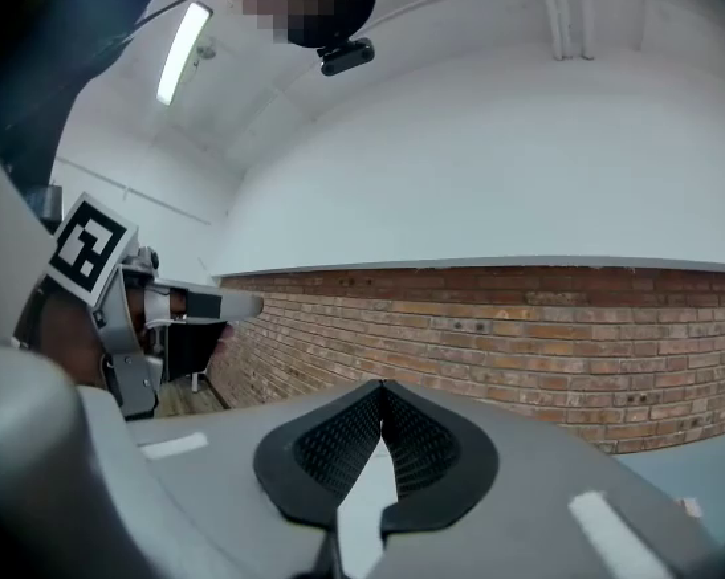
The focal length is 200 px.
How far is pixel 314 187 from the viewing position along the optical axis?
126.6 cm

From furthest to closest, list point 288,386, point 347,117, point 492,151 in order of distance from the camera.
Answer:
1. point 347,117
2. point 288,386
3. point 492,151

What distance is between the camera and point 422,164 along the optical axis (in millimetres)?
799

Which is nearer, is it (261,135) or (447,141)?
(447,141)

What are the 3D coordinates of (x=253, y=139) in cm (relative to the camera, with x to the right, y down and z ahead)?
(-144.6, -190.1, 207.1)

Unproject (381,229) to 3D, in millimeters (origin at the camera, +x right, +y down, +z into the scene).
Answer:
(79, -262, 848)

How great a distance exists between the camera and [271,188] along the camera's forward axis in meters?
1.754

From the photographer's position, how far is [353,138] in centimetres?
118.1

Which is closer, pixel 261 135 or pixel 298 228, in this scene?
pixel 298 228

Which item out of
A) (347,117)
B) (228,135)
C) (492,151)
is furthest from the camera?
(228,135)

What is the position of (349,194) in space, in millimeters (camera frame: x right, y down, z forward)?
(-80, -522, 1033)

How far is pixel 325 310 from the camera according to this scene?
113.9 centimetres

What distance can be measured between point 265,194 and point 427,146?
5.384ft

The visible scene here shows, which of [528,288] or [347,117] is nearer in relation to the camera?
[528,288]

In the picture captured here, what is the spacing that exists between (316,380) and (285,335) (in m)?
0.406

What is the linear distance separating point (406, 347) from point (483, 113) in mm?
1183

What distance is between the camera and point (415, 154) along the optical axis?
0.837 m

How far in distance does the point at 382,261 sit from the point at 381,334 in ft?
1.094

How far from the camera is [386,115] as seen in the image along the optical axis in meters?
1.051

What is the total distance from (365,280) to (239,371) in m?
1.520

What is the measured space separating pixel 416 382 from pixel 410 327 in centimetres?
22.8

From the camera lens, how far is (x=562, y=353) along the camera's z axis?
46.2 cm

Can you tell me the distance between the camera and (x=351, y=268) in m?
0.959
